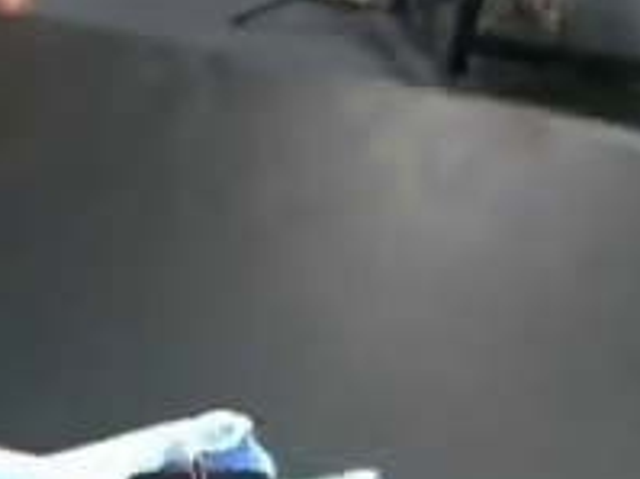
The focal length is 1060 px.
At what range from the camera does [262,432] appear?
0.349 meters

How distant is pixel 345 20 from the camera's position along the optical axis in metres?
2.500

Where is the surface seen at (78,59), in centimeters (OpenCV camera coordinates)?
(-12.3, -9.1, 52.3)

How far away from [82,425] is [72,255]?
0.287 ft

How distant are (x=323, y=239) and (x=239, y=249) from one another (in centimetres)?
3.6

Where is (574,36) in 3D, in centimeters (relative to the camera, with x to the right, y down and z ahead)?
(59.4, -48.7, 267.8)

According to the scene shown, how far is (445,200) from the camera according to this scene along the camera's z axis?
0.479 m

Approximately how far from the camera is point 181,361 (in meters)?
0.368

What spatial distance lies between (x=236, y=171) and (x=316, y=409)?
141mm

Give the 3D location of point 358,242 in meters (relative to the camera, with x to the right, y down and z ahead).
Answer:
(0.014, 0.001, 0.441)

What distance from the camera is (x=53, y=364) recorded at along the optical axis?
35.5 cm

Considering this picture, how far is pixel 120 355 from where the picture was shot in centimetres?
36.4

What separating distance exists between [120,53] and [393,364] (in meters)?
0.241

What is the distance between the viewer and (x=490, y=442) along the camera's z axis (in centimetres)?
36.6

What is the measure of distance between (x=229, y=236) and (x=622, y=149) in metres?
0.216

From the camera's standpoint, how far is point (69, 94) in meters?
0.497

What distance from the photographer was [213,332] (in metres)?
0.382
